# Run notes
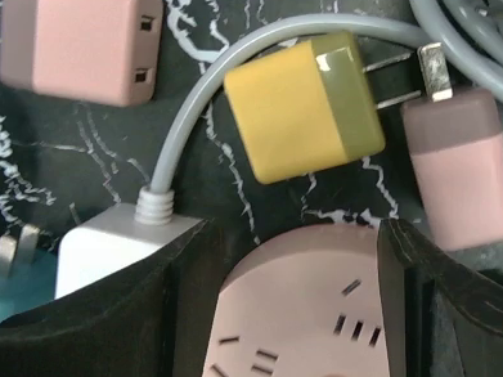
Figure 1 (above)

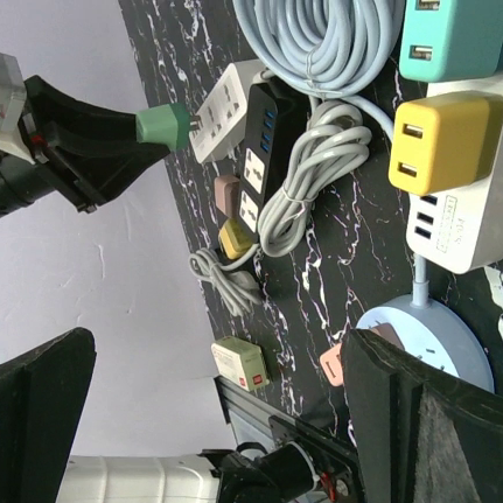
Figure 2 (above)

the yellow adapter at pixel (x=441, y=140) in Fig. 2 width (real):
51 millimeters.
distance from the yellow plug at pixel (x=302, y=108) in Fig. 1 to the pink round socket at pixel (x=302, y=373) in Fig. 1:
92 millimeters.
